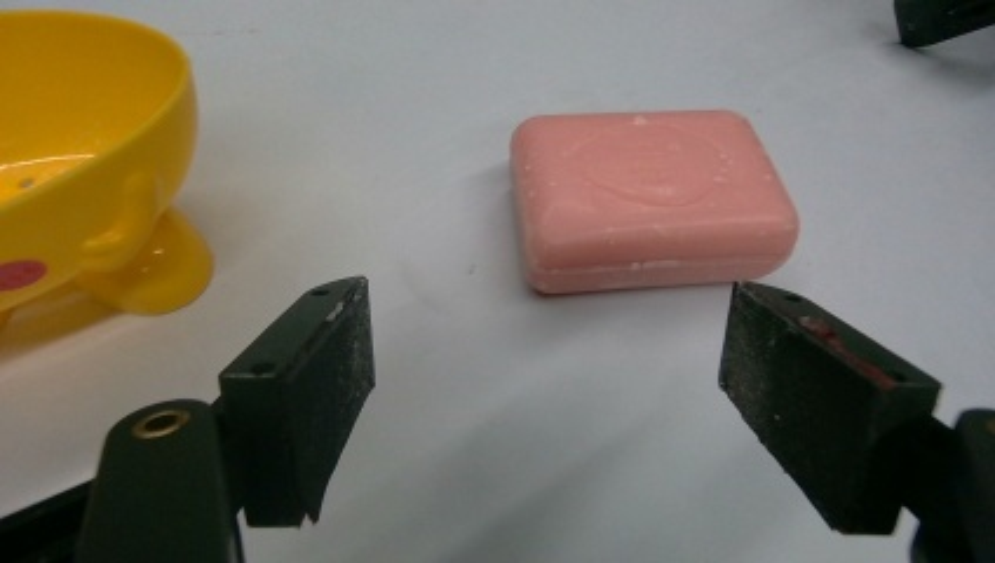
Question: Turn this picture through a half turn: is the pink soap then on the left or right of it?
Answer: Left.

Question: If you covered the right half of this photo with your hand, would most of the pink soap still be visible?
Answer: No.

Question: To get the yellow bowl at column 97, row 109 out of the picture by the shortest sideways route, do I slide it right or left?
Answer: Left.

